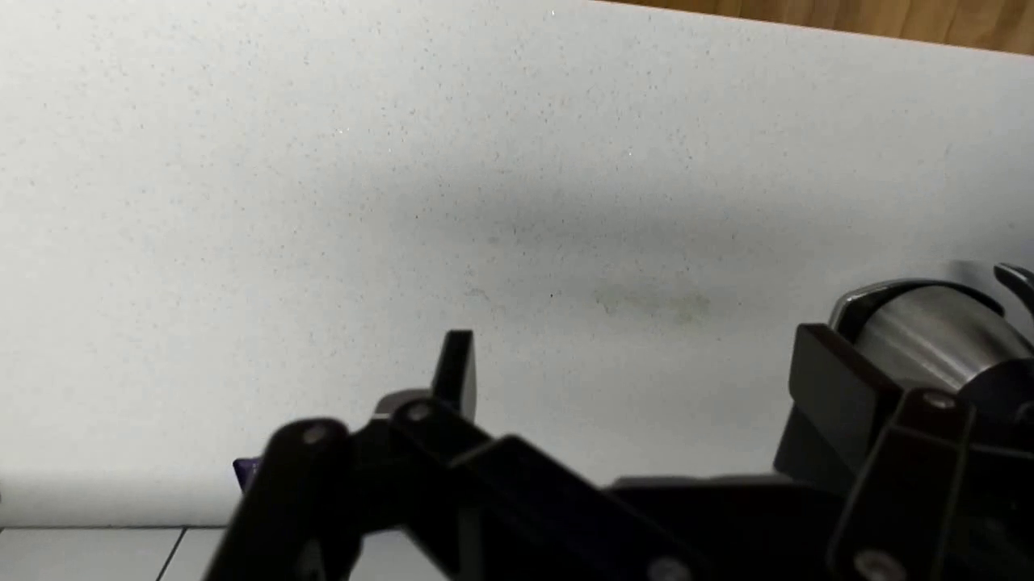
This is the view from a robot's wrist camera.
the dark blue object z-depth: 69 centimeters
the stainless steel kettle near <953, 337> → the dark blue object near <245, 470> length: 79 centimeters
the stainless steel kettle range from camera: 60 centimeters
